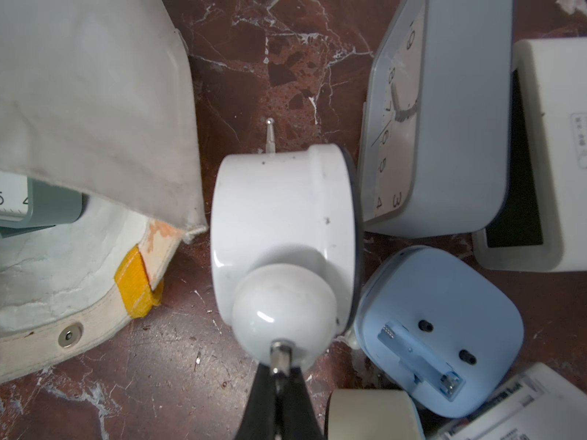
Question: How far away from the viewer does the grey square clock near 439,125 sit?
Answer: Approx. 124mm.

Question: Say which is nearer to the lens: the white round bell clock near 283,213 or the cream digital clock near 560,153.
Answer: The white round bell clock.

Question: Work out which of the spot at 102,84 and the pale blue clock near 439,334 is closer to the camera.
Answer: The spot at 102,84.

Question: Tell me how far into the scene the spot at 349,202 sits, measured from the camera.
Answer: Approx. 83mm.

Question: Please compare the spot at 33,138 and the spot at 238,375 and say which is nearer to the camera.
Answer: The spot at 33,138.

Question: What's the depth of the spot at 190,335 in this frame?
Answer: Approx. 214mm.

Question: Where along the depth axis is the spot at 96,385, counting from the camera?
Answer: Approx. 211mm.

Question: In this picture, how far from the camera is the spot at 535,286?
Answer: Approx. 210mm.

